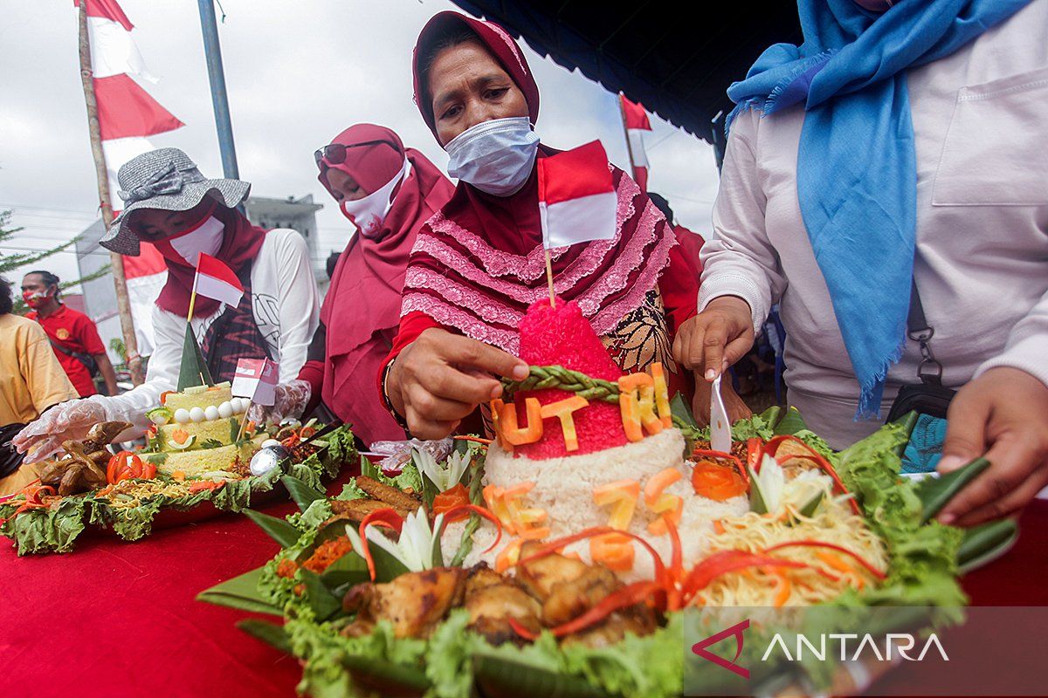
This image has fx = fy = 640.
### How far from the camera would you say the woman wearing face mask at (x=508, y=250) is? I need it in cm. Just the number.
98.2

### How far from the camera would you say the white surgical mask at (x=494, y=155) is? I need it in cm. Just the number.
89.5

### How far from the camera would you say the fried chicken piece at (x=407, y=601) is? I need it in cm. Just the number.
47.2

### How far from the camera would you say the crispy tempeh slice at (x=361, y=509) is? I need it in cm. Just the number.
67.2

### How far from the camera would you say the white flower garnish at (x=409, y=542) is? I need it in cm. Just the number.
57.7

### What would you say the width of the woman wearing face mask at (x=508, y=250) is? I need it in cm. Just the number.
38.0

### Find the distance between the fried chicken piece at (x=407, y=601) and the woman wearing face mask at (x=508, y=250). I need it in cm. Just the number.
61.6

